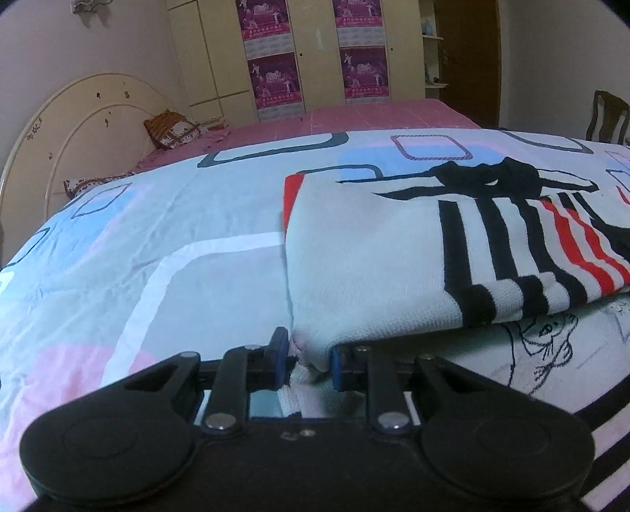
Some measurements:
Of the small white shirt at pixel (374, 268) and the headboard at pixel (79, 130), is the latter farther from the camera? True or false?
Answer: true
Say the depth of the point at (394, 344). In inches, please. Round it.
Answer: 6 inches
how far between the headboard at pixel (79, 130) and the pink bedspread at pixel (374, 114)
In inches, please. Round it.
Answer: 58 inches
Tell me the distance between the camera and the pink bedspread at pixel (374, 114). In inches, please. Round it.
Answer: 55 inches
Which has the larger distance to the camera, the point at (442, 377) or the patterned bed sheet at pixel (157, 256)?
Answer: the patterned bed sheet at pixel (157, 256)
